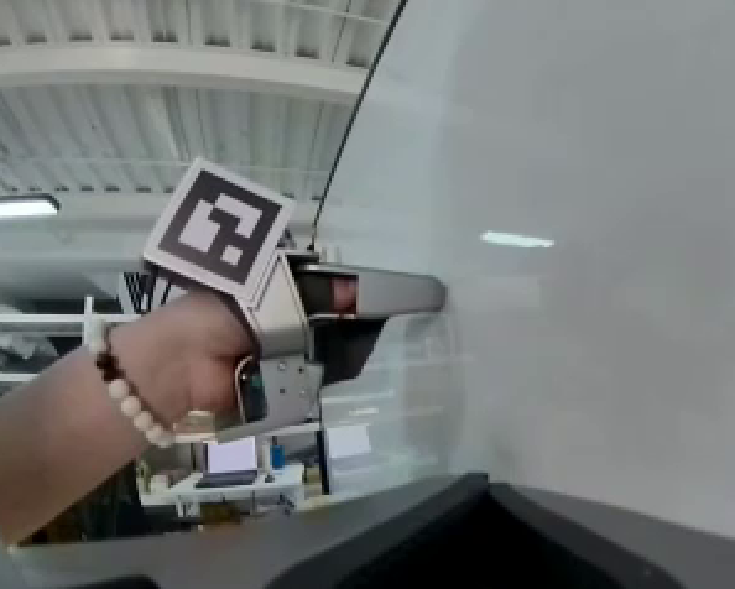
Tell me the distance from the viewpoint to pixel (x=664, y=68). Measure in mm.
About 101 millimetres.
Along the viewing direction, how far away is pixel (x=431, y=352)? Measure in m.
0.312 metres from the camera.
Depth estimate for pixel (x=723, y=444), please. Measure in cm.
It's 8.3 centimetres away.
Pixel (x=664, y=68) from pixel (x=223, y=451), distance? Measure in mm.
2748 millimetres or so.
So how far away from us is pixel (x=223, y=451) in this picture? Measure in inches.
It's 94.2 inches away.
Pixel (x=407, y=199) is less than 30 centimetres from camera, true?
nope
